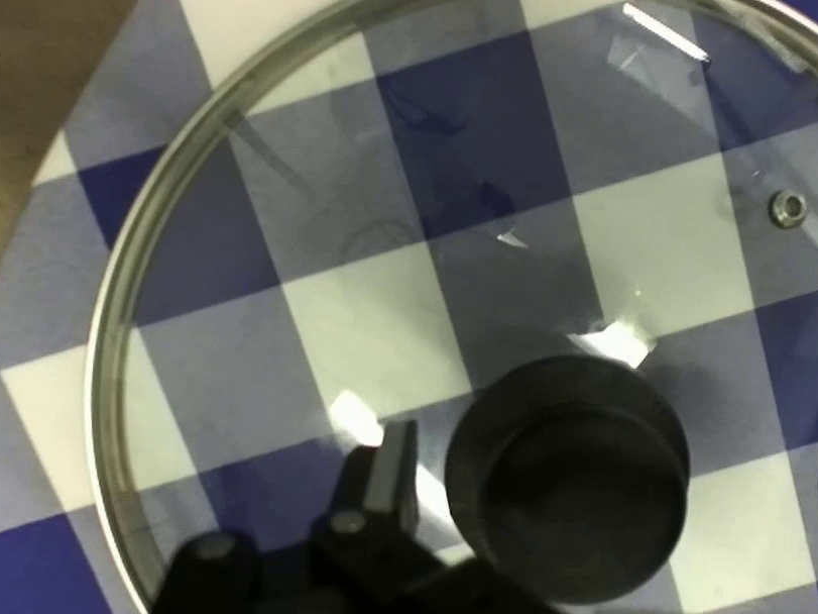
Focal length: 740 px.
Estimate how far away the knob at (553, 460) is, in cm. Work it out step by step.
Physical size ~ 5.4 cm
Endpoints: (471, 406), (677, 543)
Apparent size = sqrt((677 - 471)**2 + (543 - 406)**2) = 247 px
Distance from the camera = focal length * physical size / apparent size = 740 * 5.4 / 247 = 16.2 cm
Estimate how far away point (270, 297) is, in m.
0.20
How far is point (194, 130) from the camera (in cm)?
18.1
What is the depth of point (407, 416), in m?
0.20
